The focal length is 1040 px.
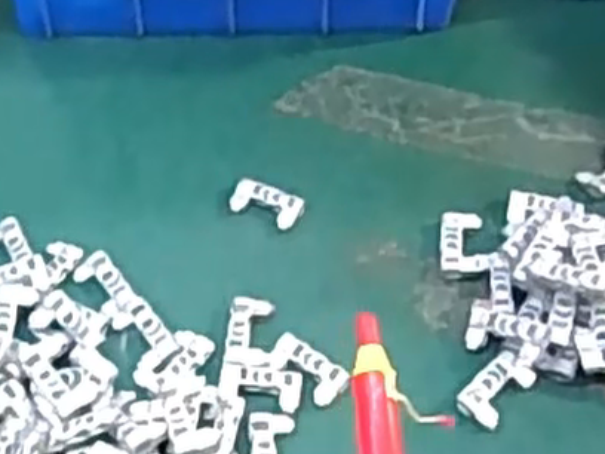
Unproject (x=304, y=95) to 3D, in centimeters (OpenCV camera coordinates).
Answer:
(0.1, -6.3, 49.4)

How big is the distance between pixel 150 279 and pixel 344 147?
0.112 meters

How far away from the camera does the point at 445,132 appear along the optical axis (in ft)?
1.573

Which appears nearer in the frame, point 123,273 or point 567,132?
point 123,273

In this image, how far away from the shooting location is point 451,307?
41.7 centimetres

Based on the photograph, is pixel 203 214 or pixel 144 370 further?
pixel 203 214

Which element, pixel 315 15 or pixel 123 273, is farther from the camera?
pixel 315 15

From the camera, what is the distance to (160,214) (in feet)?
1.461

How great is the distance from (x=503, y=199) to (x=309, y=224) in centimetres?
8.4

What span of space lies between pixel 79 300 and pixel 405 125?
0.563ft

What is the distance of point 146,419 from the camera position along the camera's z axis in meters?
0.370

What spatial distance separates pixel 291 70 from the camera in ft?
1.660

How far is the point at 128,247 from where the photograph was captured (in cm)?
43.1

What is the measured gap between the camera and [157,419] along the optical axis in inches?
14.51

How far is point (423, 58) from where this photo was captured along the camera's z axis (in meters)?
0.511

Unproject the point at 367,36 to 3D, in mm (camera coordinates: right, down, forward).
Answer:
(32, -96, 521)

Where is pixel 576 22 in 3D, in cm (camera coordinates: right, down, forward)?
(14.0, -10.5, 54.1)

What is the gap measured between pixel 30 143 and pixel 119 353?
127 mm

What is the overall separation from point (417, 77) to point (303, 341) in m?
0.166

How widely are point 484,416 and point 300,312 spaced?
0.079m

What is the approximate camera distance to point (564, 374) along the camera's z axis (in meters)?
0.394

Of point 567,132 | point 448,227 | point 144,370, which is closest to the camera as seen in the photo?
point 144,370

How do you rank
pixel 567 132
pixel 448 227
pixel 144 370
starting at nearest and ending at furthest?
pixel 144 370, pixel 448 227, pixel 567 132
